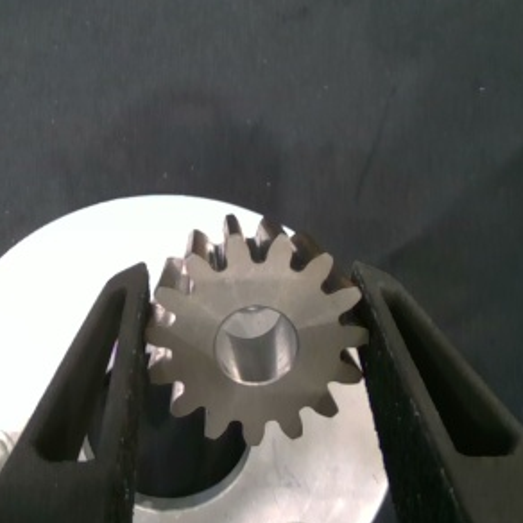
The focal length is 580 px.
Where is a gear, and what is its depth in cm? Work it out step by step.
Location: (215, 344)
Edge pixels: (242, 433), (273, 222)
Size in pixels = √((273 - 242)² + (433 - 222)²) = 213 px
Actual size ≈ 4.0 cm
Distance from the camera = focal length × actual size / size in pixels = 580 × 4.0 / 213 = 10.9 cm
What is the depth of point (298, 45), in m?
0.157
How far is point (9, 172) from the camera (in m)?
0.165
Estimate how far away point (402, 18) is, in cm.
15.5
